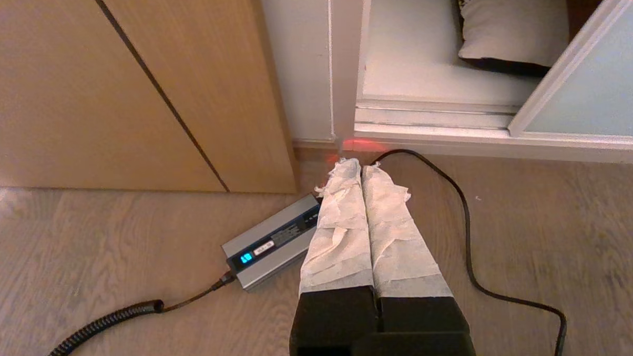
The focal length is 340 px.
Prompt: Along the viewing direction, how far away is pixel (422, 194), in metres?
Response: 0.788 m, roughly.

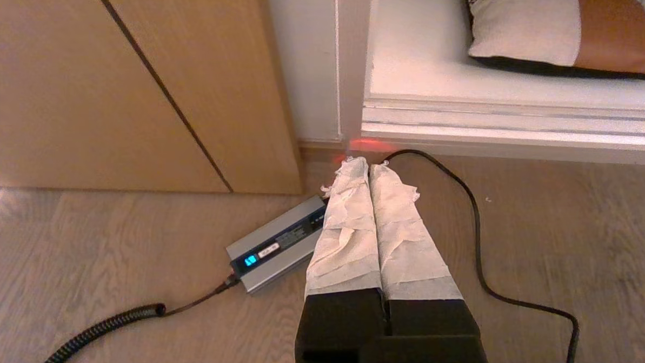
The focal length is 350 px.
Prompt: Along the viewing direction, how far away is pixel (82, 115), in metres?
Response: 0.549 m, roughly.

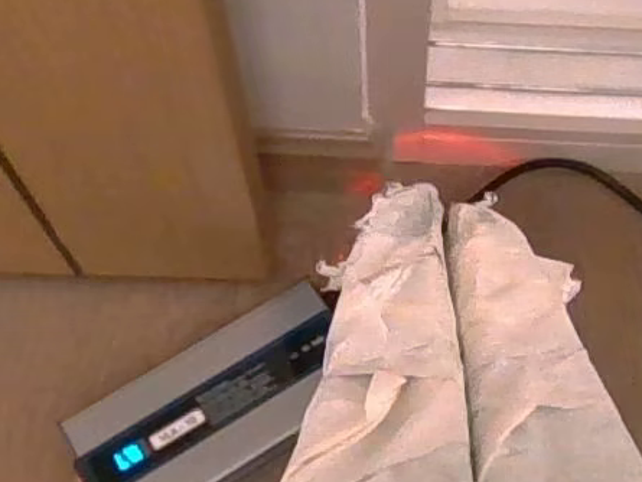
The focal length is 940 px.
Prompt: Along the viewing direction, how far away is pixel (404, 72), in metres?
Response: 0.732 m, roughly.

